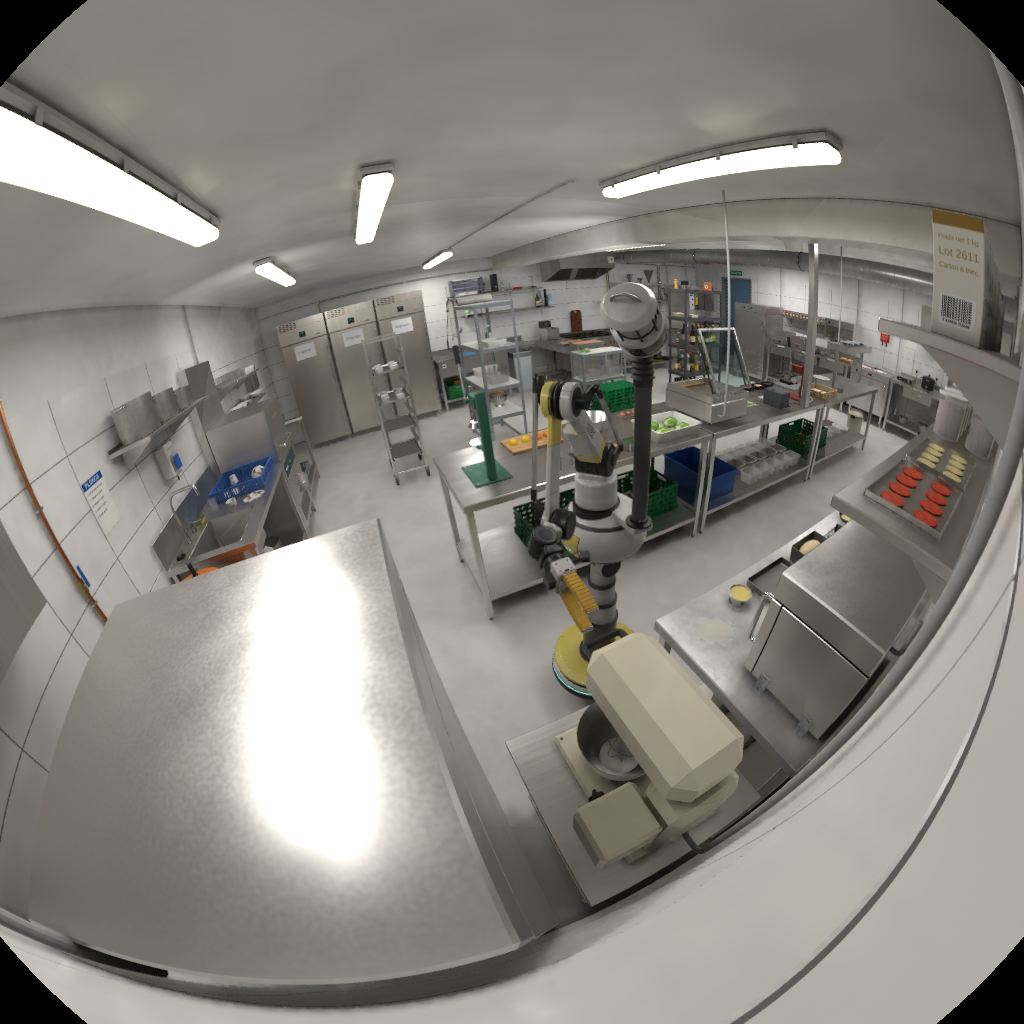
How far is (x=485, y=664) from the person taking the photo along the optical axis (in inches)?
87.27

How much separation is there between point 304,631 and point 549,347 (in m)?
6.585

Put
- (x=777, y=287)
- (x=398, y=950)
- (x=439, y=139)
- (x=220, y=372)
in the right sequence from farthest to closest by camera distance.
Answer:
(x=777, y=287) → (x=220, y=372) → (x=439, y=139) → (x=398, y=950)

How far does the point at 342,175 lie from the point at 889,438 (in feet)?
23.643

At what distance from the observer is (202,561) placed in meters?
1.885

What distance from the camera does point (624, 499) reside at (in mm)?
1445

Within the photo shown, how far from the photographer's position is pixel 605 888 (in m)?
0.645

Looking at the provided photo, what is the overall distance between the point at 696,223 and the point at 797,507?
264.9 centimetres

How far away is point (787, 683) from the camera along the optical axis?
2.745ft

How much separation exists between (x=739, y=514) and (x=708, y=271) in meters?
7.467

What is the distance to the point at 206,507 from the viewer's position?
8.269 ft

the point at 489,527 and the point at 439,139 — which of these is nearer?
the point at 439,139

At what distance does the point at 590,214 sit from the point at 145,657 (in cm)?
401.6

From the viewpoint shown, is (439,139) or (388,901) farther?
(439,139)

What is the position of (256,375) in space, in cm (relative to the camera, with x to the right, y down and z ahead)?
(-344.8, -184.2, 443.7)

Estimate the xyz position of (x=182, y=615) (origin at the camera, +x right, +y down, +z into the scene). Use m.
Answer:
(-0.533, 0.167, 0.480)

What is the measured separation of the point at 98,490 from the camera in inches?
50.21

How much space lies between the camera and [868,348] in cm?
326.5

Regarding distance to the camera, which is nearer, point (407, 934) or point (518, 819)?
point (407, 934)

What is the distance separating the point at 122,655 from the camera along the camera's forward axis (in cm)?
39.7

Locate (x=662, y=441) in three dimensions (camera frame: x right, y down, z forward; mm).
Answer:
(963, -451, 2416)

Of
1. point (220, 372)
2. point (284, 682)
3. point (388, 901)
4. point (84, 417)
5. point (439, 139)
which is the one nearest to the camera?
point (388, 901)

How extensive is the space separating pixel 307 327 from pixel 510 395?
362.8 centimetres
